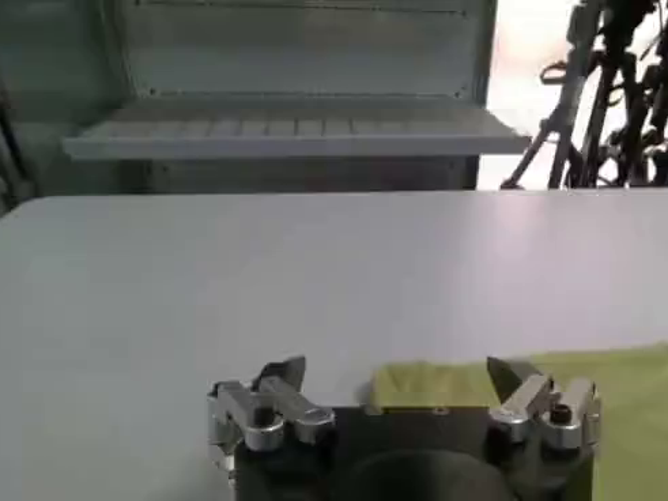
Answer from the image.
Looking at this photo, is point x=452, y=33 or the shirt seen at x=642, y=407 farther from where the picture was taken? point x=452, y=33
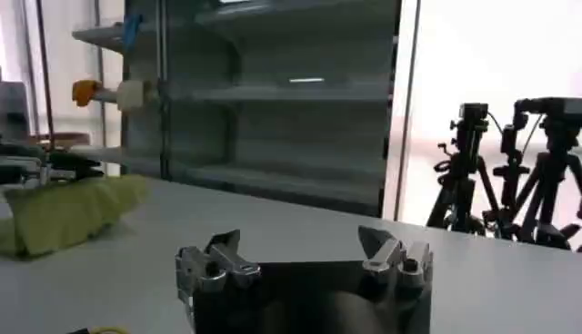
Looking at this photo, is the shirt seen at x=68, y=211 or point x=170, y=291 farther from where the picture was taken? the shirt seen at x=68, y=211
